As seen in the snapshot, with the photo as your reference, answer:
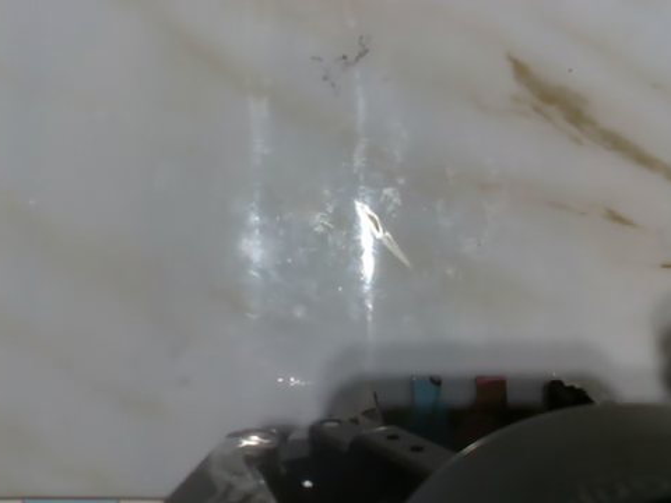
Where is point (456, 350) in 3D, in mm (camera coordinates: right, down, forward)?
(41, 33, 211)

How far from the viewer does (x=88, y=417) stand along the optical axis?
0.212 metres

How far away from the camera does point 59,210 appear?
220 millimetres

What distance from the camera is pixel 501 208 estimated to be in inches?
8.49

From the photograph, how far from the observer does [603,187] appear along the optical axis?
21.5 cm

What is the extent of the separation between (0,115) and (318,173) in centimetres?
11.2

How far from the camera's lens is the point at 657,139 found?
0.217m

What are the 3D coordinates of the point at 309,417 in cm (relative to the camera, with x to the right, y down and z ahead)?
(-0.9, 5.5, 21.0)

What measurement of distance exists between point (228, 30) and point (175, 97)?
0.030 m

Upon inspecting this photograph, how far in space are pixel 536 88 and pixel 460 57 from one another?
0.028m

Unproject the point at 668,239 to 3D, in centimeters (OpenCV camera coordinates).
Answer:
(11.3, -0.4, 21.3)

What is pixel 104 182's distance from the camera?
22.0cm

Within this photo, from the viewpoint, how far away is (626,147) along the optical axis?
0.217 m

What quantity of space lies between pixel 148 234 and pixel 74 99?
0.178 feet

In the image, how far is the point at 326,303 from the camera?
0.702 feet

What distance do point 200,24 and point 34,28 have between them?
0.192 ft

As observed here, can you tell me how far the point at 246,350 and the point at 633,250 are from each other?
13.5 cm

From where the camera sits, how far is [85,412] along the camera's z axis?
212mm
